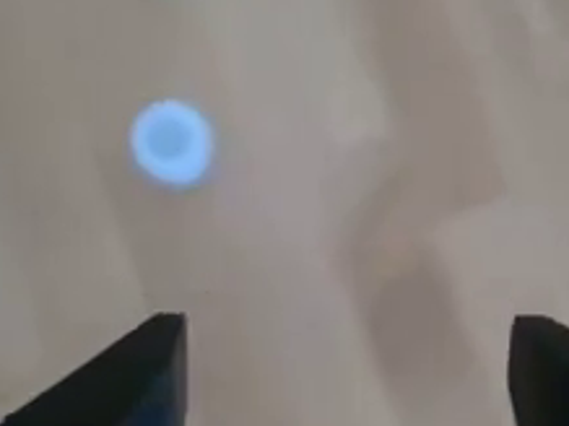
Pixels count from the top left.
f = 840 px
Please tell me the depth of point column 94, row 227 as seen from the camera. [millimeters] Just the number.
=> 403
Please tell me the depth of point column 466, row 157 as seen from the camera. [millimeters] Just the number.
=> 417
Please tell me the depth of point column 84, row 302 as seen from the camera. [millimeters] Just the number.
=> 401
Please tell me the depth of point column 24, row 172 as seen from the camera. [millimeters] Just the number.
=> 402
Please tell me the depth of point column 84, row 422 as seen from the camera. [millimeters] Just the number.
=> 74
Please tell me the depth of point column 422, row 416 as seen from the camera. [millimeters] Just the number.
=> 408
